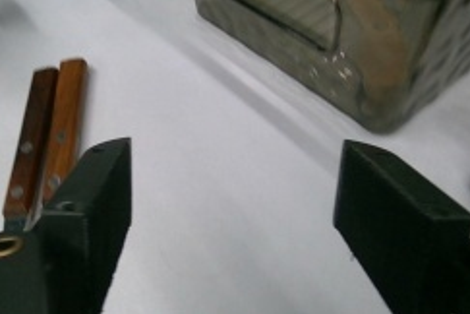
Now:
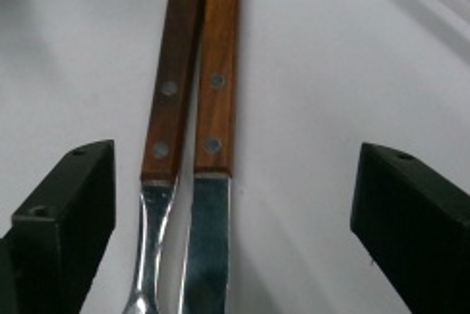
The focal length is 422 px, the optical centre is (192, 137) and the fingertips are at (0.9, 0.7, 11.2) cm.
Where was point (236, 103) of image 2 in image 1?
[80, 152]
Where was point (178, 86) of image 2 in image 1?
[33, 145]
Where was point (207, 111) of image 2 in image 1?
[52, 160]
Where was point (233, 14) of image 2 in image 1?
[76, 88]
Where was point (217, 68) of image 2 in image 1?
[61, 128]
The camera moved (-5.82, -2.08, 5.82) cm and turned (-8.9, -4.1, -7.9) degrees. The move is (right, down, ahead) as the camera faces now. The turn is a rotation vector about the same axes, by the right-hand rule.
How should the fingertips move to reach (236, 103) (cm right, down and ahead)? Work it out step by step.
Match in image 1: (80, 152)
Lens distortion: small
With the camera's turn undone = (80, 152) rotated by (8.9, 4.1, 7.9) degrees = (114, 73)
Parallax in x = 114 - 236 = -122 px
Pixels from centre = 114 - 192 = -78 px
Depth = (focal length * move right - pixels from centre * move ahead) / parallax = (422 * (-5.82) - (-78) * 5.82) / (-122) = (-2456.04 - (-453.96)) / (-122) = -2002.08 / (-122) = 16.4 cm
Right of the camera = (x - centre x) * depth / focal length = (236 - 192) * 16.4 / 422 = 1.7 cm
Down from the camera = (y - centre y) * depth / focal length = (103 - 137) * 16.4 / 422 = -1.3 cm
Offset = (right, down, depth) - fingertips = (1.7, -1.3, 16.4) - (0.9, 0.7, 11.2) = (0.8, -2.0, 5.2) cm
Between the fingers? no
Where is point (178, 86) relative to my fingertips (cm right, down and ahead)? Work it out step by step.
Match in image 1: (33, 145)
Lens distortion: small
With the camera's turn undone = (33, 145) rotated by (8.9, 4.1, 7.9) degrees = (70, 60)
Parallax in x = 70 - 178 = -108 px
Pixels from centre = 70 - 192 = -122 px
Depth = (focal length * move right - pixels from centre * move ahead) / parallax = (422 * (-5.82) - (-122) * 5.82) / (-108) = (-2456.04 - (-710.04)) / (-108) = -1746 / (-108) = 16.2 cm
Right of the camera = (x - centre x) * depth / focal length = (178 - 192) * 16.2 / 422 = -0.5 cm
Down from the camera = (y - centre y) * depth / focal length = (86 - 137) * 16.2 / 422 = -2.0 cm
Offset = (right, down, depth) - fingertips = (-0.5, -2.0, 16.2) - (0.9, 0.7, 11.2) = (-1.4, -2.7, 5.0) cm
Between the fingers? no
